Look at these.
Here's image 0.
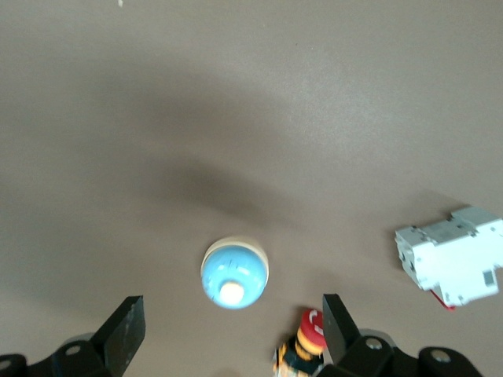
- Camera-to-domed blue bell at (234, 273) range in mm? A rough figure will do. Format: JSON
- {"estimate_mm": 256}
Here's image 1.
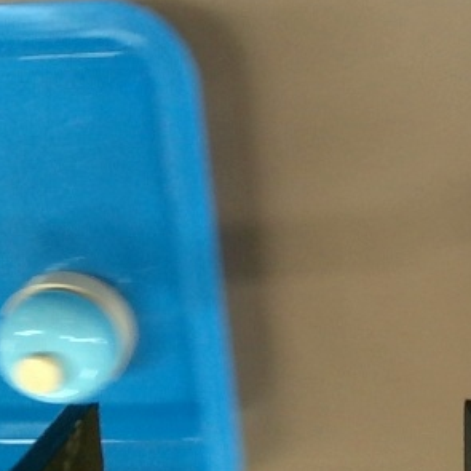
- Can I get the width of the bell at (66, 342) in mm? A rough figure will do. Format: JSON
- {"estimate_mm": 65}
